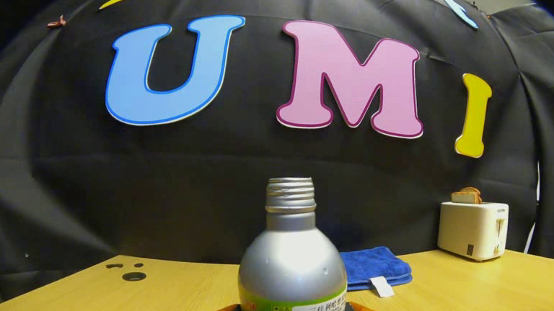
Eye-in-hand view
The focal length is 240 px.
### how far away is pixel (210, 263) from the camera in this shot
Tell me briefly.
The estimated depth of pixel (210, 263) from the camera is 16.8 in.

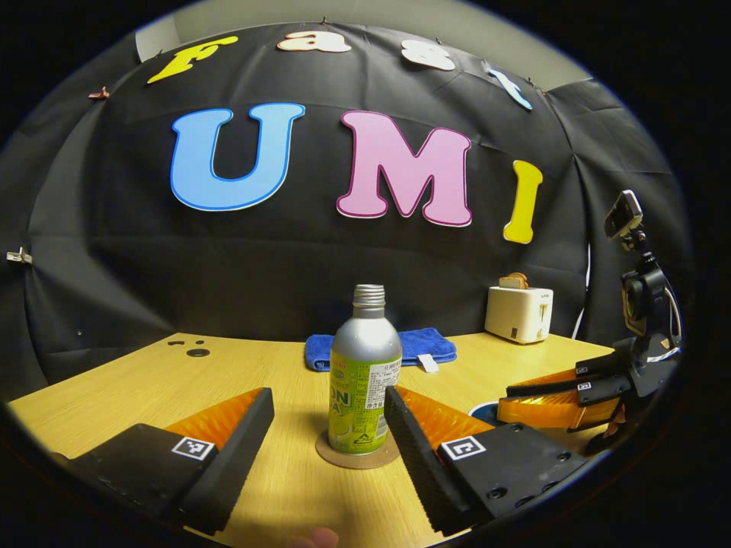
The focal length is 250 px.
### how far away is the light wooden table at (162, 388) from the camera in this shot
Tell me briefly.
The estimated depth of the light wooden table at (162, 388) from the camera is 8.7 in.

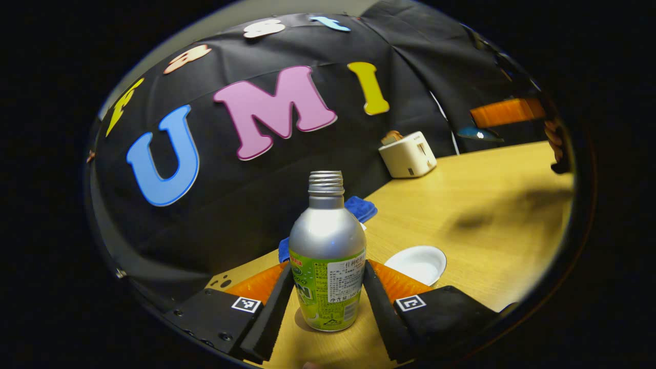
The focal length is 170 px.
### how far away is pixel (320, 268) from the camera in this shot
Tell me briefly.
The estimated depth of pixel (320, 268) from the camera is 3.7 in.

